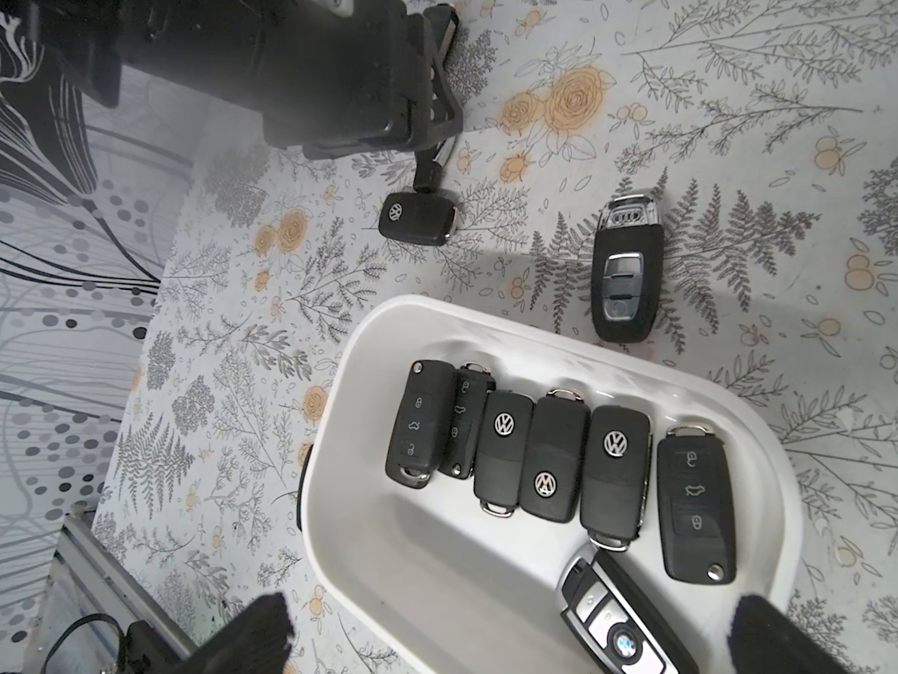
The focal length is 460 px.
### Going by the picture, should the slim key at (627, 279) be shifted left or right to make it less off-centre?
a) left
b) right
a) left

### If the slim key at (627, 279) switched sides relative to the gripper, would it end up on the camera's left?
a) yes
b) no
a) yes

